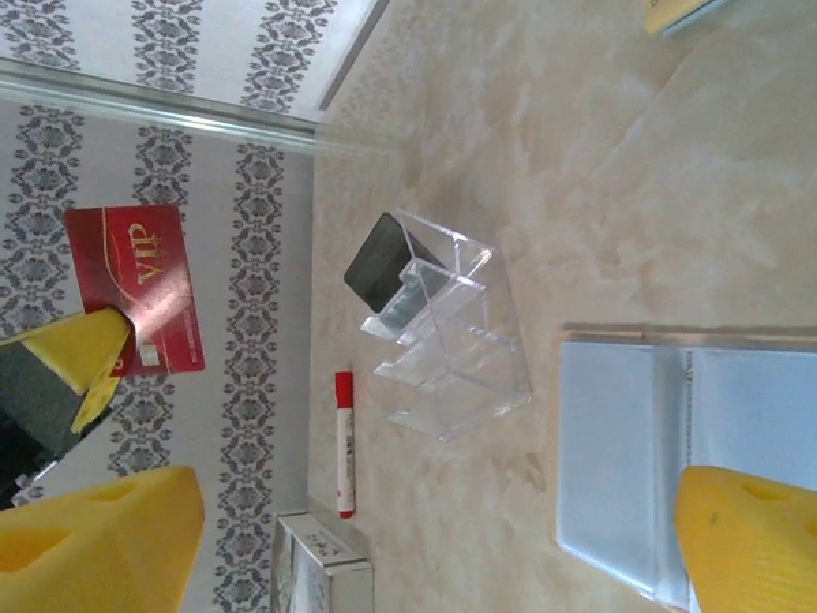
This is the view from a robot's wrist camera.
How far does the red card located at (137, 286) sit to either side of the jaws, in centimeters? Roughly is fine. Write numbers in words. Fifteen centimetres to the left
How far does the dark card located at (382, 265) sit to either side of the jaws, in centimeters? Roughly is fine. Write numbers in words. Three centimetres to the left
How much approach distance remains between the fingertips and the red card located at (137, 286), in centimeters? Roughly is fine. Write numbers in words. Seventeen centimetres
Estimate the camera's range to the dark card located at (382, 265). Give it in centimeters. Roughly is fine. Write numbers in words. Thirty-four centimetres
